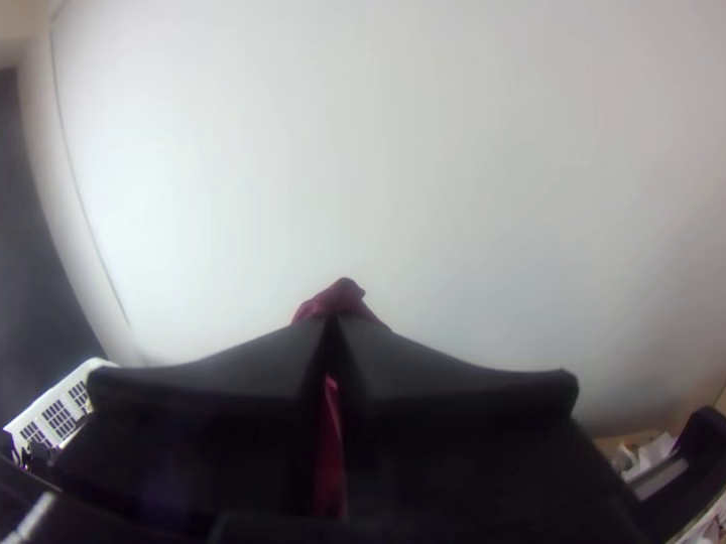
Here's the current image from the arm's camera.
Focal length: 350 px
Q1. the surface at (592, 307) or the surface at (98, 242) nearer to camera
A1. surface at (592, 307)

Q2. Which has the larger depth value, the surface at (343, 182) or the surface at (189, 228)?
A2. surface at (189, 228)

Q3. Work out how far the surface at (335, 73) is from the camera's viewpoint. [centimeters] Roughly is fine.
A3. 45

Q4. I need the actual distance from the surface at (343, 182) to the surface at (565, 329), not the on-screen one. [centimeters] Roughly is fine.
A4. 45

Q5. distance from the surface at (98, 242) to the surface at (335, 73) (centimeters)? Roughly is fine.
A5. 100

